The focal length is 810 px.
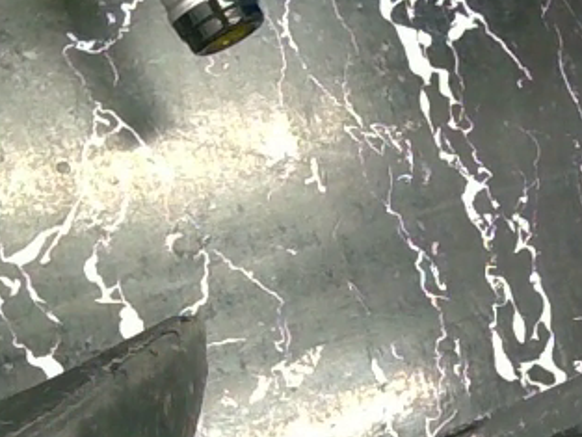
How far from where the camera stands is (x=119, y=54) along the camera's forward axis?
348 mm

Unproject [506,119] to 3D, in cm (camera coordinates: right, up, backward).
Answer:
(11.1, 5.1, -40.5)

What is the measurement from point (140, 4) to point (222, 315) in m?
0.133

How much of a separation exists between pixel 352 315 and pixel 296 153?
76 mm

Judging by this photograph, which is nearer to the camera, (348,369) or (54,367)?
(54,367)

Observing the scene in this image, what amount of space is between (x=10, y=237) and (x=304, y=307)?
118mm

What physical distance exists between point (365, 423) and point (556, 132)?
0.184 meters

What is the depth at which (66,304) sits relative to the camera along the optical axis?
0.328 meters

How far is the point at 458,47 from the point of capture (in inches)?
15.82

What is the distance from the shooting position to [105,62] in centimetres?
34.6

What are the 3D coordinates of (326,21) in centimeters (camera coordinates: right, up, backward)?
(1.8, 9.1, -38.0)

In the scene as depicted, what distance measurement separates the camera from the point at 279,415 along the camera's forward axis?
1.139 feet

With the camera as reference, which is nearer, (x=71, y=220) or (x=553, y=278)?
(x=71, y=220)

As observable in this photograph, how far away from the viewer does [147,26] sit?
0.353 m

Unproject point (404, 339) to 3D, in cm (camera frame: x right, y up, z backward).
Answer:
(5.3, -5.6, -37.0)

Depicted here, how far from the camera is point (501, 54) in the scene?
1.342ft

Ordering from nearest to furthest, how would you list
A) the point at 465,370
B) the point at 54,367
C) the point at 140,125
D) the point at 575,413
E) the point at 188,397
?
the point at 188,397 → the point at 54,367 → the point at 140,125 → the point at 465,370 → the point at 575,413

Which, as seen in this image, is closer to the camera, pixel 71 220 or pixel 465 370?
pixel 71 220

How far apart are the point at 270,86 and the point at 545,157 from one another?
0.150 metres

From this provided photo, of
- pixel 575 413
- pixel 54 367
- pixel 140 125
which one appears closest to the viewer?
pixel 54 367

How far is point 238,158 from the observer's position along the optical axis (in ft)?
1.173

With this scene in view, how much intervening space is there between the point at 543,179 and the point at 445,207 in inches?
2.47

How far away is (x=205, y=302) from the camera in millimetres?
344
